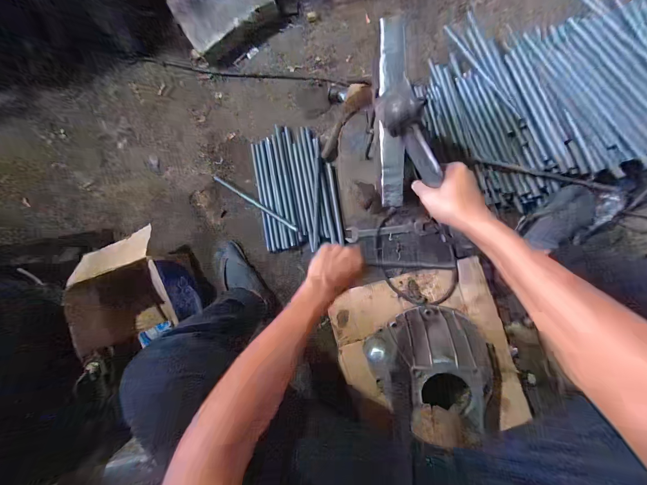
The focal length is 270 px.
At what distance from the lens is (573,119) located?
0.642 meters

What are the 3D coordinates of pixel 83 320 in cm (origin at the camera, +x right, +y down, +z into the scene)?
(-56.8, 18.6, 64.3)

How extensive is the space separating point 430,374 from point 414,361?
1.58 inches

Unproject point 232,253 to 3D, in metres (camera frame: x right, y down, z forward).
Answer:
(-0.267, 0.032, 0.800)

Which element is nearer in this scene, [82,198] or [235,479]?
[235,479]

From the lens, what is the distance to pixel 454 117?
718mm

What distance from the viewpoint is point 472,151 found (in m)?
0.705

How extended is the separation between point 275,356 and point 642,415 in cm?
33.9

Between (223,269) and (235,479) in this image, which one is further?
(223,269)

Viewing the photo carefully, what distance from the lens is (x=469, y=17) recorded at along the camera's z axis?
2.314ft

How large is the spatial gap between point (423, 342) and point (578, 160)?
56.7 cm

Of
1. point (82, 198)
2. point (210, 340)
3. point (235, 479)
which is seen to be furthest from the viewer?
point (82, 198)

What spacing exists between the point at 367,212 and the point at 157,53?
2.774 feet

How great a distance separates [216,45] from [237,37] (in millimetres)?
68

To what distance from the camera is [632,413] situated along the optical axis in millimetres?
227

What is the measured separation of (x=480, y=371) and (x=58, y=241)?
104.9cm

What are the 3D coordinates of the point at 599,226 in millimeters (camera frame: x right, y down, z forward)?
(697, -41, 685)

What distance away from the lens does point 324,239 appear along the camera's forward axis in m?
0.783

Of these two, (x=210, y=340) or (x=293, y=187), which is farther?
(x=293, y=187)

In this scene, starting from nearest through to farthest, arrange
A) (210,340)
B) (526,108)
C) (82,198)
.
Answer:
(210,340)
(526,108)
(82,198)

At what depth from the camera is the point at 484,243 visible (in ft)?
1.091

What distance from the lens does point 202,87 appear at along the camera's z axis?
85.9cm

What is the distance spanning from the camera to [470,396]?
23.00 inches
